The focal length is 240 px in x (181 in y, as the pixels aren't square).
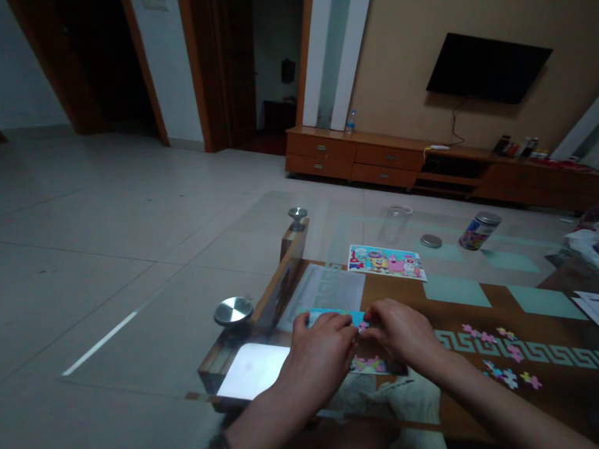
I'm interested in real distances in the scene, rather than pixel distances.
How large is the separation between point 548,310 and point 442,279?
0.631ft

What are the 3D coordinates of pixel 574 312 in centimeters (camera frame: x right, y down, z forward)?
(51.0, 22.1, 37.3)

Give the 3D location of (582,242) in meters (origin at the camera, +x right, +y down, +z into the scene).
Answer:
(0.777, 0.069, 0.534)

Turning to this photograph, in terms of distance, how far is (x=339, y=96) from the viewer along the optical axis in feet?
5.31

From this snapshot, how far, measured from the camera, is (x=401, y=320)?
28.8cm

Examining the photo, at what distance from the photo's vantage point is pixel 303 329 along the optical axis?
1.049ft

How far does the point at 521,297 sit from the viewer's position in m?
0.41

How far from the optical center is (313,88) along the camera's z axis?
5.322 ft

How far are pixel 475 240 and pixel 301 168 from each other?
143.4 cm

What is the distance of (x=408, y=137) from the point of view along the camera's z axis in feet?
5.66

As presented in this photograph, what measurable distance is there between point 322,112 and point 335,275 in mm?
1598

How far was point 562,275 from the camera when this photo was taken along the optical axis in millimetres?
600

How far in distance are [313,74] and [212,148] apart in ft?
3.95

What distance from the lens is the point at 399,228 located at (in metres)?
0.52

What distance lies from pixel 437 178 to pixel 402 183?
0.810ft

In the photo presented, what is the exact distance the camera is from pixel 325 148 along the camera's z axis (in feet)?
5.24

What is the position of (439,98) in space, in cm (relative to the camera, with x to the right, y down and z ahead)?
(99.9, -120.5, 150.8)
